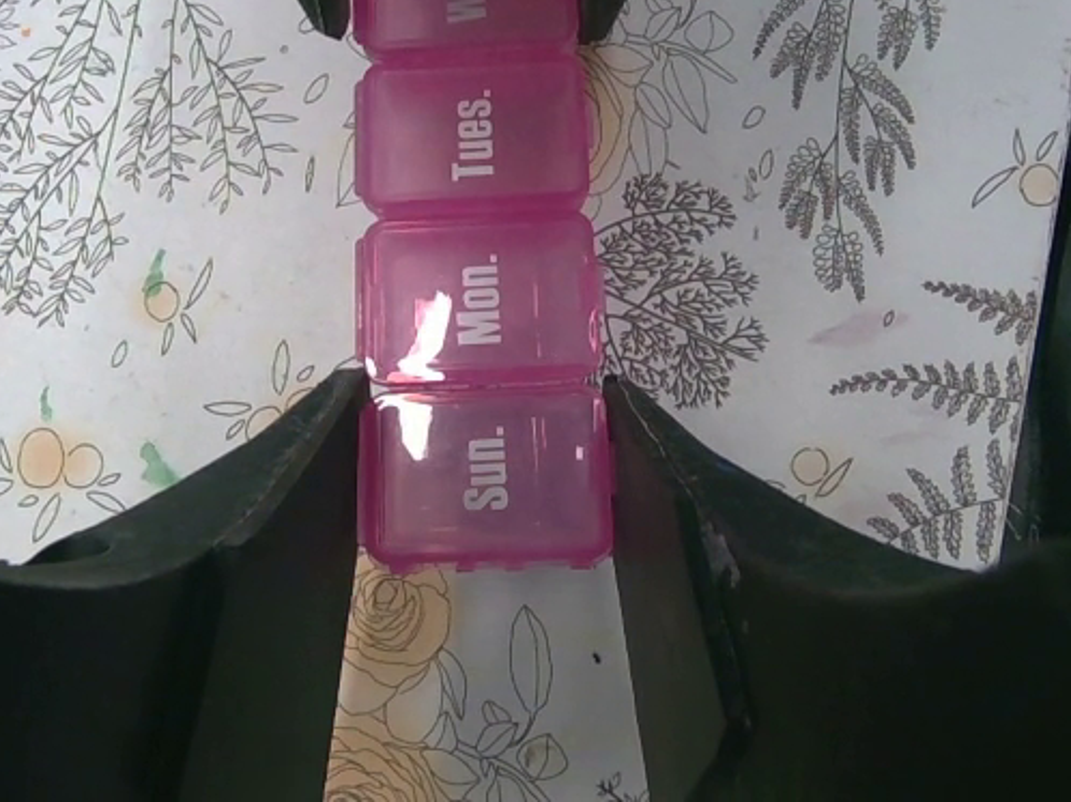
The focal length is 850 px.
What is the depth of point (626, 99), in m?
0.177
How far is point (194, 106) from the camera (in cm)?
18.6
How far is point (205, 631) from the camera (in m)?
0.065
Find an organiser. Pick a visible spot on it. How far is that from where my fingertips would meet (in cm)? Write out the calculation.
Where the fingertips would meet: at (487, 396), depth ≈ 14.9 cm
Organiser: at (480, 478), depth ≈ 13.1 cm
Ahead = object depth - fingertip depth = 13.1 - 14.9 = -1.8 cm
Right of the fingertips ≈ -0.1 cm
Down from the fingertips ≈ 1.1 cm
Total distance = sqrt(ahead^2 + right^2 + down^2) = sqrt((-1.8)^2 + (-0.1)^2 + 1.1^2) = 2.1 cm
